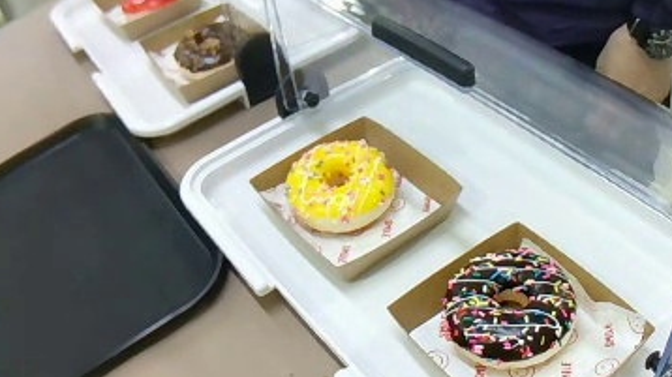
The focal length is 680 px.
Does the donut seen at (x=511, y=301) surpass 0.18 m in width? No.
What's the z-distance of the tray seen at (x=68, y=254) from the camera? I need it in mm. About 576 mm.
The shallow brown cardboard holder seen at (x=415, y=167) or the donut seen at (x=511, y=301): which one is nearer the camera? The donut.
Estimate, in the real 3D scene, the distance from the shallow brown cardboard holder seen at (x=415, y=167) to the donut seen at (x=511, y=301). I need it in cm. About 18 cm.
